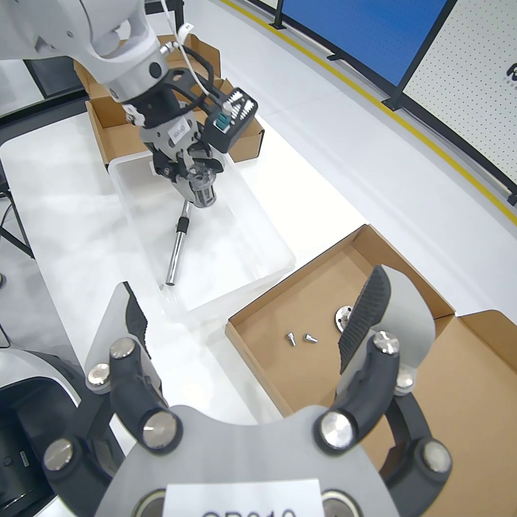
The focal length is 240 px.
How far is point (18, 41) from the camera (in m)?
0.208
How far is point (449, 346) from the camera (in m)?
0.330
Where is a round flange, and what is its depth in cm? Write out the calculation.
Position in the image: (340, 313)
Endpoints: (337, 328), (345, 305)
Size in the image = sqrt((345 - 337)^2 + (328 - 305)^2) = 24 px
Physical size: about 4.2 cm
Distance = focal length * physical size / size in the image = 240 * 4.2 / 24 = 42.0 cm
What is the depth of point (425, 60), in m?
1.513
